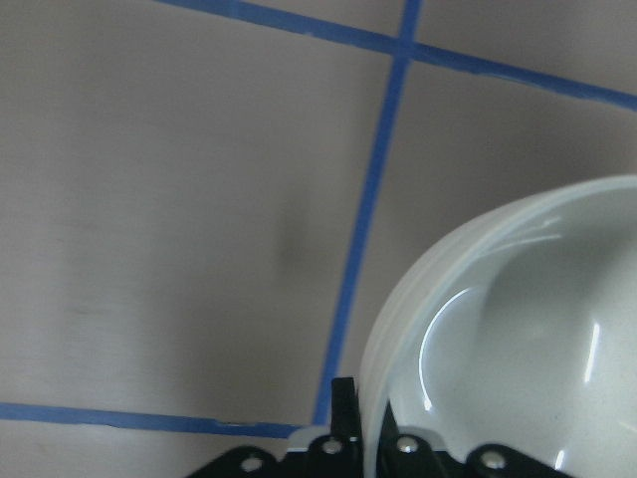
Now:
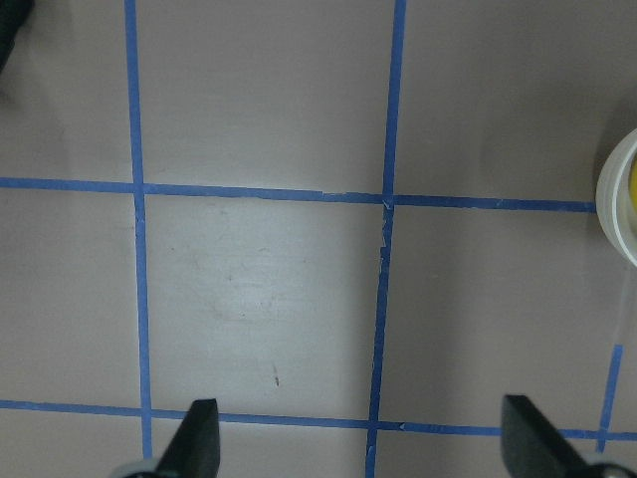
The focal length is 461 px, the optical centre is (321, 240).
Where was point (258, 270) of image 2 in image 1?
out of view
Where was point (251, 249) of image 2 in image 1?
out of view
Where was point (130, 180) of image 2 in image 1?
out of view
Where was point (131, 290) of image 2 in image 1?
out of view
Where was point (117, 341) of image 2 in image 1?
out of view
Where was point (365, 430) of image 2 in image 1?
out of view
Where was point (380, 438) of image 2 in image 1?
out of view
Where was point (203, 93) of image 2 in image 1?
out of view
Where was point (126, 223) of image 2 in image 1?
out of view
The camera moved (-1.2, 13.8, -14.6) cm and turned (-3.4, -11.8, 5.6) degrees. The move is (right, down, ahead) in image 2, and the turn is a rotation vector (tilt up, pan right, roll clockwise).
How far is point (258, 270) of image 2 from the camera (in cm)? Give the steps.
In image 1: out of view, so can't triangulate
Depth ≈ 45.4 cm
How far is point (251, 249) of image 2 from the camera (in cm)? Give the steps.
In image 1: out of view, so can't triangulate
Depth ≈ 45.0 cm
